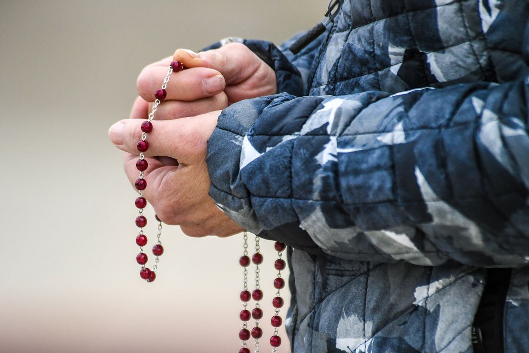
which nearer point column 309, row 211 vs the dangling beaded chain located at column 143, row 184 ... Point column 309, row 211.
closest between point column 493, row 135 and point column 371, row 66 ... Point column 493, row 135.
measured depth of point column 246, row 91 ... 53.7 cm.
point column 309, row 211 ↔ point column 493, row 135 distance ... 9.6 cm.
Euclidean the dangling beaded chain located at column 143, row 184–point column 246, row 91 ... 10.7 cm.
